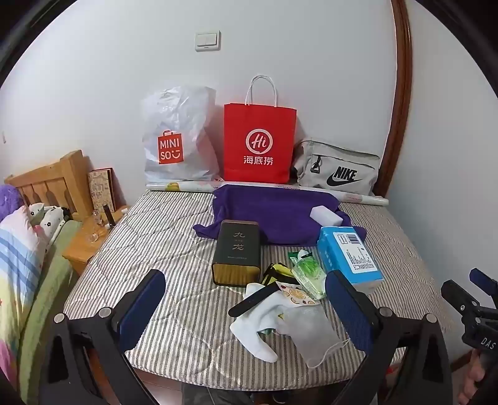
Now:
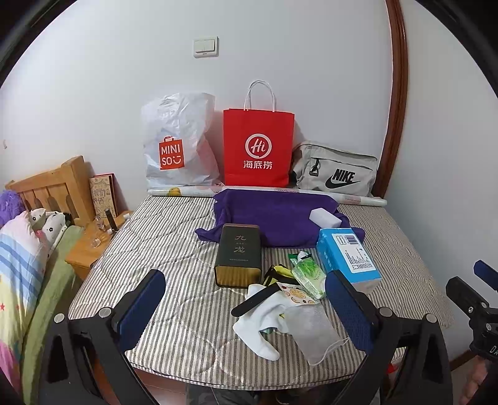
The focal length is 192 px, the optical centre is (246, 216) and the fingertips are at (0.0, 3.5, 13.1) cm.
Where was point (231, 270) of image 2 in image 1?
[229, 268]
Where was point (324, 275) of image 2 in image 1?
[324, 275]
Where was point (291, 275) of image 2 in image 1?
[291, 274]
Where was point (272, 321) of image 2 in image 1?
[270, 322]
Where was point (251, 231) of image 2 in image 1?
[250, 228]
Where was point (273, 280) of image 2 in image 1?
[272, 279]
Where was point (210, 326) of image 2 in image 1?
[207, 326]
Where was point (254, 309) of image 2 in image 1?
[252, 309]
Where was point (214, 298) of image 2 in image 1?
[211, 296]
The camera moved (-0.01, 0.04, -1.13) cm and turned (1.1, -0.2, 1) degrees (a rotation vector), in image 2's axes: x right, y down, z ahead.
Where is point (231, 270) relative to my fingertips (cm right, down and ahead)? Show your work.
In image 1: (229, 268)
Lens distortion: small
With the camera's turn undone = (229, 268) rotated by (-1.1, 0.2, -1) degrees = (231, 272)
Parallax in y = 272 − 270 = 2 px, too small to triangulate
Depth by eye ≈ 31.0 cm
Right of the camera ≈ -2.5 cm
Down from the camera ≈ 9.1 cm
From the fingertips = (right, down, depth) − fingertips = (-2.5, 9.1, 31.0) − (0.0, 3.5, 13.1) = (-2.5, 5.6, 17.9) cm
Between the fingers? no
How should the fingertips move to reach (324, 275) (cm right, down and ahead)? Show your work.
In image 1: (324, 275)
Lens distortion: small
With the camera's turn undone = (324, 275) rotated by (-1.1, 0.2, -1) degrees = (326, 278)
Parallax in y = 278 − 275 = 3 px, too small to triangulate
Depth by eye ≈ 31.3 cm
Right of the camera ≈ 14.0 cm
Down from the camera ≈ 10.7 cm
From the fingertips = (right, down, depth) − fingertips = (14.0, 10.7, 31.3) − (0.0, 3.5, 13.1) = (14.0, 7.2, 18.2) cm
Between the fingers? no
